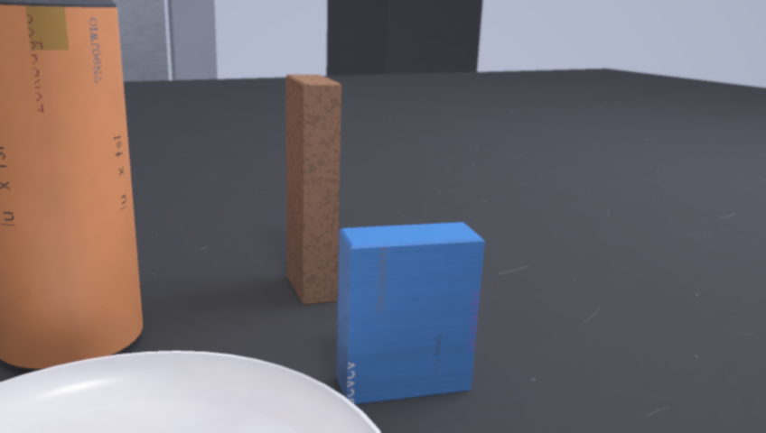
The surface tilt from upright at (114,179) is 0 deg.
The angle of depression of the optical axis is 18 deg.
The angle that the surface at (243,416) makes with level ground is 0 deg.
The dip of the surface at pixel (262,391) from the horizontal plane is 39 deg.
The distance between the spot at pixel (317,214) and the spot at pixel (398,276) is 3.3 in.
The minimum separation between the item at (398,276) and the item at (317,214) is 2.5 in.
